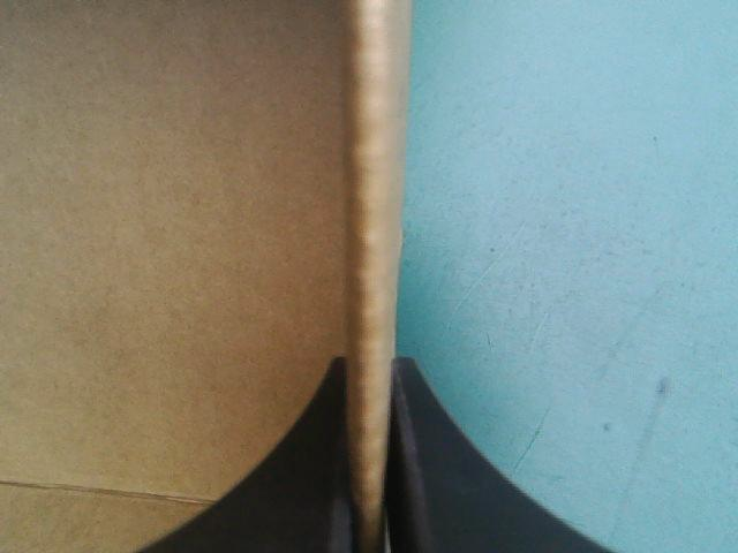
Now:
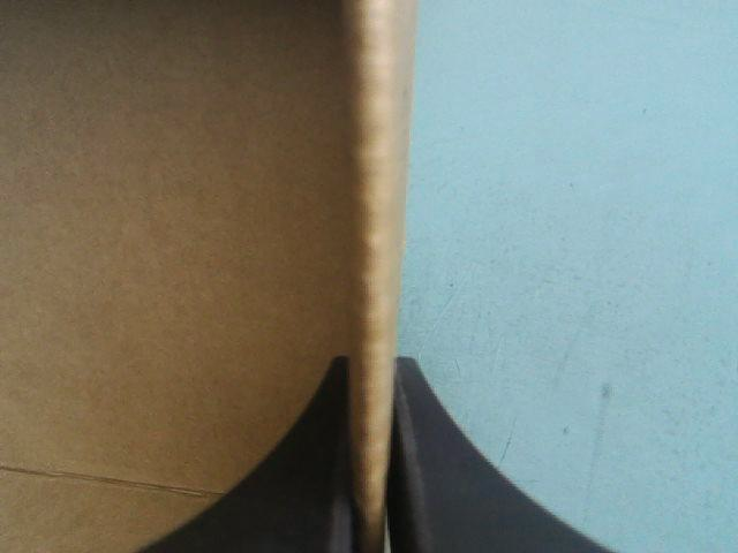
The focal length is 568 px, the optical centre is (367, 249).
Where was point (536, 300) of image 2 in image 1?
[592, 274]
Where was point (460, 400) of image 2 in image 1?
[488, 379]
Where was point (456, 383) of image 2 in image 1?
[485, 359]
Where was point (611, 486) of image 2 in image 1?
[653, 495]
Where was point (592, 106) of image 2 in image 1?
[696, 39]
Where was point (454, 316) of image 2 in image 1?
[492, 285]
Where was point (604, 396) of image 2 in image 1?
[660, 393]
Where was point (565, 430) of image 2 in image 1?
[607, 426]
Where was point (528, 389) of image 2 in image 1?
[568, 376]
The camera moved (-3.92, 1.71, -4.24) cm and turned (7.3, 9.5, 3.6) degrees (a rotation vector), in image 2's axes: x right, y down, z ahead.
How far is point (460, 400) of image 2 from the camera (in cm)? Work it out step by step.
In image 1: (488, 379)
Lens distortion: small
Corrected for the turn = (488, 379) rotated by (-7.3, -9.5, -3.6) degrees = (405, 449)
Disparity in x = 405 − 460 = -55 px
Pixels from centre = 405 − 367 = 38 px
Depth = (focal length × move right − pixels from centre × move ahead) / disparity = (568 × (-3.92) − 38 × (-4.24)) / (-55) = (-2226.56 − (-161.12)) / (-55) = -2065.44 / (-55) = 37.6 cm
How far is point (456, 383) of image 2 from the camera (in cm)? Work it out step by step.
In image 1: (485, 359)
Lens distortion: small
Corrected for the turn = (485, 359) rotated by (-7.3, -9.5, -3.6) degrees = (400, 428)
Disparity in x = 400 − 456 = -56 px
Pixels from centre = 400 − 367 = 33 px
Depth = (focal length × move right − pixels from centre × move ahead) / disparity = (568 × (-3.92) − 33 × (-4.24)) / (-56) = (-2226.56 − (-139.92)) / (-56) = -2086.64 / (-56) = 37.3 cm
